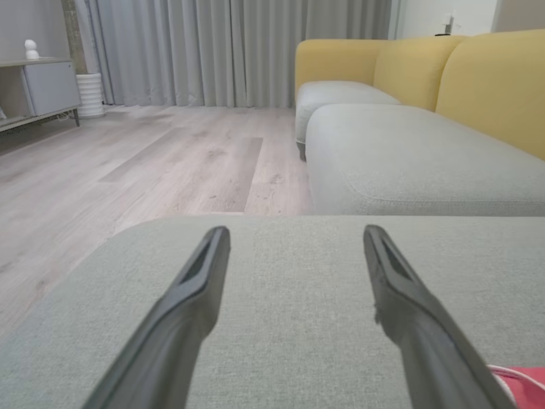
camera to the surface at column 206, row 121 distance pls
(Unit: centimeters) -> 293.7 cm.
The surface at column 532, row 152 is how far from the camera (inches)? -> 35.7 in.
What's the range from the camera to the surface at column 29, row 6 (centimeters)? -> 254.0 cm.
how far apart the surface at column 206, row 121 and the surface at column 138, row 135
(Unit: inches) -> 25.8 in.
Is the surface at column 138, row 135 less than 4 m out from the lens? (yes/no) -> Yes.
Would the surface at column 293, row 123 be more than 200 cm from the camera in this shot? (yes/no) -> Yes.
